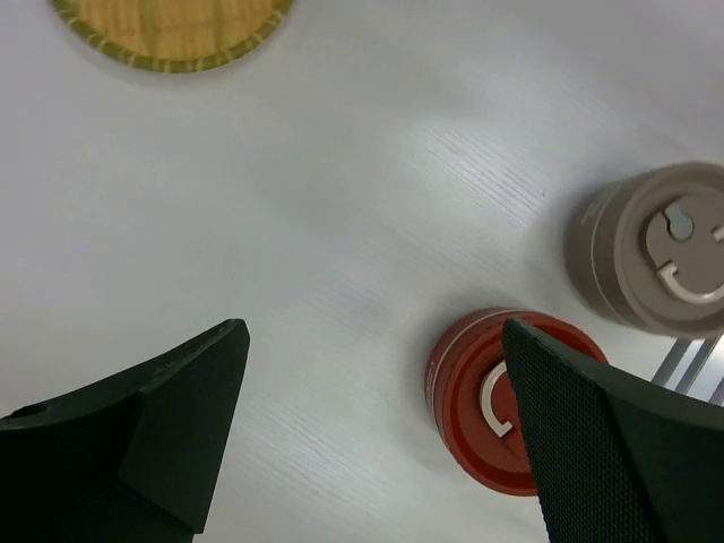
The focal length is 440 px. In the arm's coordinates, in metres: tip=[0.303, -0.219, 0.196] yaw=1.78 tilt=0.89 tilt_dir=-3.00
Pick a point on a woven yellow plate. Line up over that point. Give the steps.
Woven yellow plate: at (172, 36)
Where the gripper would land: (354, 302)
Error right in the image ≈ -0.123 m
Error up in the image ≈ 0.182 m
Image right, in the arm's axes = (cos(yaw), sin(yaw)) = (cos(1.78), sin(1.78)) = (-0.208, 0.978)
Image up, in the arm's axes = (-sin(yaw), cos(yaw)) = (-0.978, -0.208)
Move = error right * image right + error up * image up = -0.123 * (-0.208, 0.978) + 0.182 * (-0.978, -0.208) = (-0.152, -0.158) m
New position = tip + move = (0.303, -0.219) + (-0.152, -0.158) = (0.151, -0.377) m
Distance to move = sqrt((-0.152)^2 + (-0.158)^2) = 0.219 m
Lined up already (within 0.02 m)? 0.219 >= 0.02, so no
